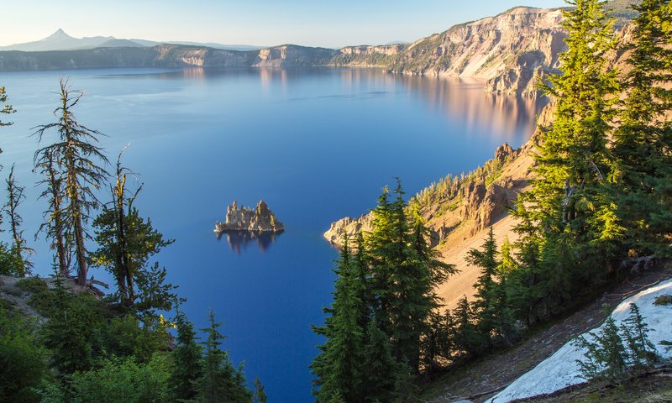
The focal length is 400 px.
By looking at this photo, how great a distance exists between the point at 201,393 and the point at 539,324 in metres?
15.7

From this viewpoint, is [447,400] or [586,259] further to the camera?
[586,259]

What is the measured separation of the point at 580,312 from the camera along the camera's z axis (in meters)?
16.8

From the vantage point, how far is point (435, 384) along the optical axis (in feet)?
60.2

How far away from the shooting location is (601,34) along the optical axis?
18.3 meters

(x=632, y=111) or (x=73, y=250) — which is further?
(x=73, y=250)

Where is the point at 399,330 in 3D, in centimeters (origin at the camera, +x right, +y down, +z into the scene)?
(292, 595, 1827)

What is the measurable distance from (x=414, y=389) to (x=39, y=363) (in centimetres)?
1193

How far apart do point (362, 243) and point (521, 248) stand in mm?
9873

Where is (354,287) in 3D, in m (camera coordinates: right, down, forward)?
(0.82, 3.72, 17.11)

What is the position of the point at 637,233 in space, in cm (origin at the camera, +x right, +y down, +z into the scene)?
(1205, 129, 1580)

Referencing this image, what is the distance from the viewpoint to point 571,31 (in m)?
19.6

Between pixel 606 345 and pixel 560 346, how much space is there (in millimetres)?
6982

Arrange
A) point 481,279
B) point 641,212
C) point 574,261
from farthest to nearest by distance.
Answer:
point 481,279
point 574,261
point 641,212

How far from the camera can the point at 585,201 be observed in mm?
17422

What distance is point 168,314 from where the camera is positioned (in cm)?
6303

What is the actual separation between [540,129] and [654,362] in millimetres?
13810

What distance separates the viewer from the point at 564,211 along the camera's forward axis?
2003 centimetres

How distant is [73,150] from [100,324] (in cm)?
952

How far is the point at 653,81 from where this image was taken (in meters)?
19.2

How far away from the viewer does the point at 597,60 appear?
1881cm

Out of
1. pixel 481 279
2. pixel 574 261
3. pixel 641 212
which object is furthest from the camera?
pixel 481 279

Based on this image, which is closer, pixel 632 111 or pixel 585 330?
pixel 585 330
